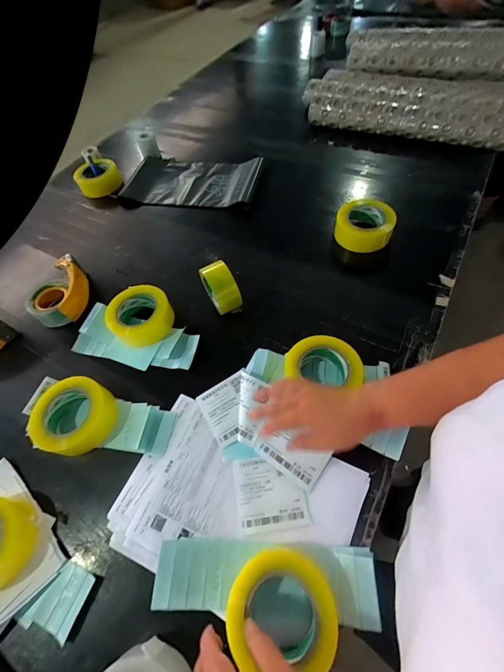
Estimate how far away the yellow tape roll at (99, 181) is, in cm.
88.0
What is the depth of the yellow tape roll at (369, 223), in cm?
70.3
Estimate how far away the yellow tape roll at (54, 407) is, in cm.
50.6
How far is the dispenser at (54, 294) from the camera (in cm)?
65.7
